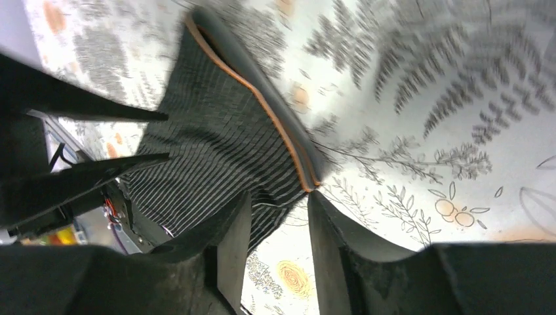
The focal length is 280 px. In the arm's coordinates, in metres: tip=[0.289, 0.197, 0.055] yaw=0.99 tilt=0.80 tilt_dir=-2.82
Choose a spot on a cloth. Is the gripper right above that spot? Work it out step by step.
Cloth: at (414, 79)
Spot straight below the gripper: (330, 163)
Gap right in the picture: about 0.044 m
Gap up in the picture: about 0.057 m
Picture right, in the arm's axes = (cos(yaw), sin(yaw)) = (cos(0.99), sin(0.99)) = (0.549, 0.836)
Picture up, in the arm's axes = (-sin(yaw), cos(yaw)) = (-0.836, 0.549)
Move = gap right * picture right + gap up * picture up = 0.044 * (0.549, 0.836) + 0.057 * (-0.836, 0.549) = (-0.023, 0.068) m
Target = tip + move = (0.289, 0.197) + (-0.023, 0.068) = (0.266, 0.265) m
Distance to move = sqrt((-0.023)^2 + 0.068^2) = 0.072 m
Lined up (within 0.02 m)? 0.072 >= 0.02, so no
